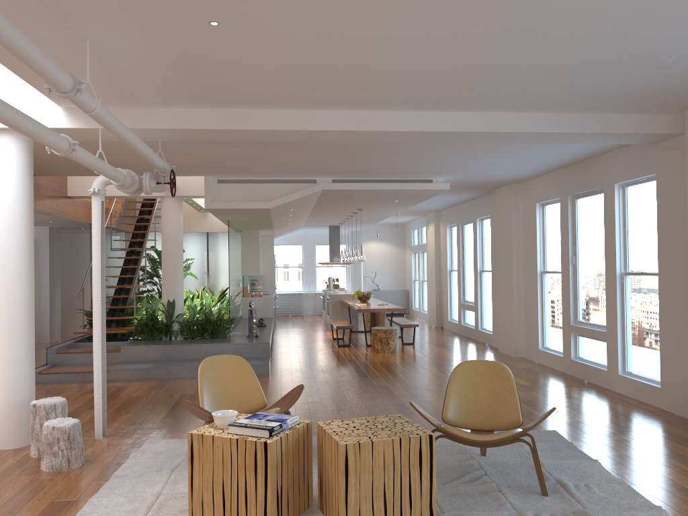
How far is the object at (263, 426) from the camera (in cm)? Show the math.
Opposite edges: (228, 429), (299, 420)
True size ≈ 41.5 cm
Size in the image = √((299 - 228)² + (429 - 420)²) = 72 px
Focal length ≈ 600 px
Distance = focal length · true size / size in the image = 600 · 41.5 / 72 = 345.8 cm
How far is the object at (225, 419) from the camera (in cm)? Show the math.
Opposite edges: (211, 414), (238, 414)
True size ≈ 16.0 cm
Size in the image = 238 - 211 = 27 px
Distance = focal length · true size / size in the image = 600 · 16.0 / 27 = 355.6 cm
